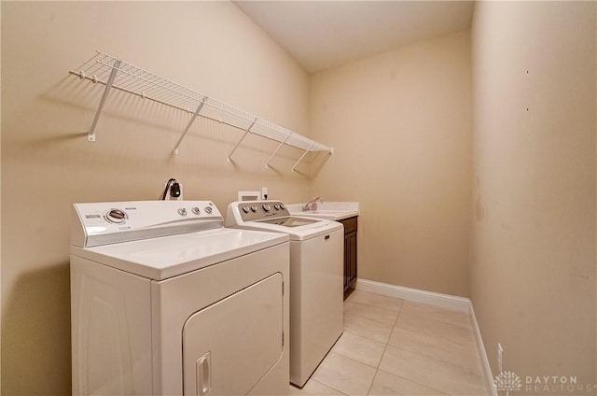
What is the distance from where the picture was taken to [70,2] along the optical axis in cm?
110

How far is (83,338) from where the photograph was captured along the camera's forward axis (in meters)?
0.93

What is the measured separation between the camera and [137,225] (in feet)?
3.60

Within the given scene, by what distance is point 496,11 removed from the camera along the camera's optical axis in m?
1.28

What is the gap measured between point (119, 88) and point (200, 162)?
0.63 meters

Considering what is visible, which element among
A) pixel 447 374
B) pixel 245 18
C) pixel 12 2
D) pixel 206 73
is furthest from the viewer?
pixel 245 18

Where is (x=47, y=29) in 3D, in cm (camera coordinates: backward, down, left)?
(-103, -74, 110)

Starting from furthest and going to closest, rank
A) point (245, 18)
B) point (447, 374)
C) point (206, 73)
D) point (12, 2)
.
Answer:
point (245, 18) → point (206, 73) → point (447, 374) → point (12, 2)

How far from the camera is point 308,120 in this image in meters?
3.18

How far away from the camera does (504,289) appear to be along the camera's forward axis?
1139mm

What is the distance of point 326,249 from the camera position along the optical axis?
1.59 metres

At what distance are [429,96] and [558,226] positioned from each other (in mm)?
2204

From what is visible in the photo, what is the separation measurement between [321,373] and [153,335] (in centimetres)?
124

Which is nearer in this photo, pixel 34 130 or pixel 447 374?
pixel 34 130

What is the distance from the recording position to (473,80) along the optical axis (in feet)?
6.92

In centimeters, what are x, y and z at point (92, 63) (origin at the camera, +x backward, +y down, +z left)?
(-116, -66, 102)

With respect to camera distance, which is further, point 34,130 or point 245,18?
point 245,18

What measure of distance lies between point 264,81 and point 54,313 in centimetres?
226

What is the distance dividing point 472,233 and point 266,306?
6.72 feet

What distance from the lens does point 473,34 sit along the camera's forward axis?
2.08m

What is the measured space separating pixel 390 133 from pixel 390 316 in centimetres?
190

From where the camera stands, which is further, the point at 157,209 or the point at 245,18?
the point at 245,18

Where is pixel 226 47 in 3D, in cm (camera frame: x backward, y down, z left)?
(-193, -124, 59)
